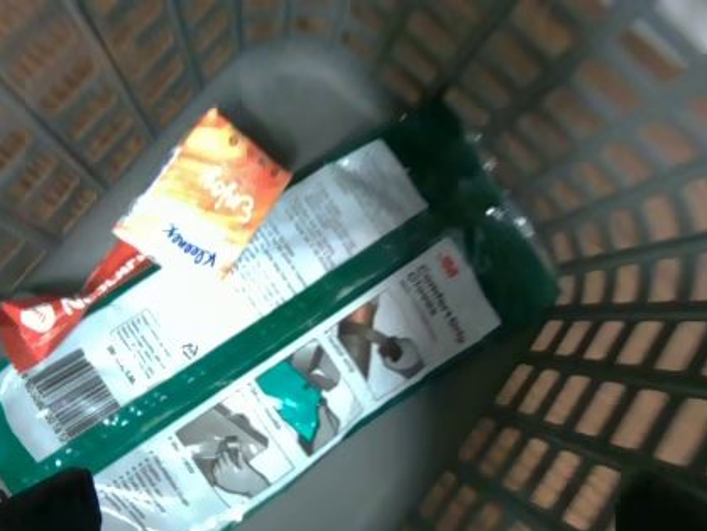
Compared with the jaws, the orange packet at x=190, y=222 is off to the left.
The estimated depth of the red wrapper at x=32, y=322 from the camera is 25.2 cm.
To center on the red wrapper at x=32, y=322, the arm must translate left.
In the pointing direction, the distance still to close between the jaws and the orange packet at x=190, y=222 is 17.3 cm.
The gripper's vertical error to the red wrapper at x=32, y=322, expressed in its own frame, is 4.6 cm down.
